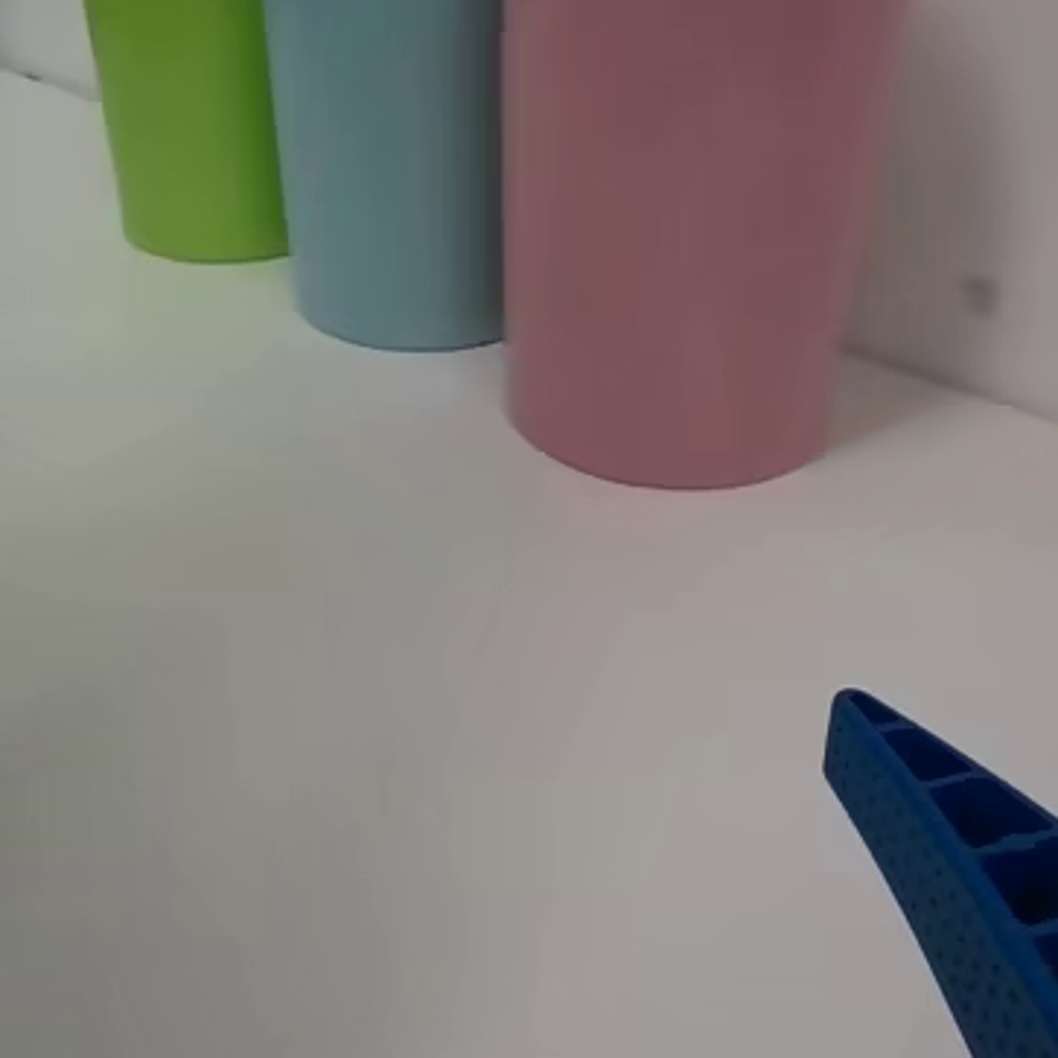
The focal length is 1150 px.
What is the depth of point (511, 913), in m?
0.314
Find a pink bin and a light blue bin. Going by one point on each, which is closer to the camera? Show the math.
Pink bin: pixel (695, 129), depth ≈ 40.7 cm
Light blue bin: pixel (383, 18), depth ≈ 50.7 cm
Compare the depths: 40.7 < 50.7
Closer: pink bin
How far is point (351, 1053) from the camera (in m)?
0.282
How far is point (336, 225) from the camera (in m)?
0.576
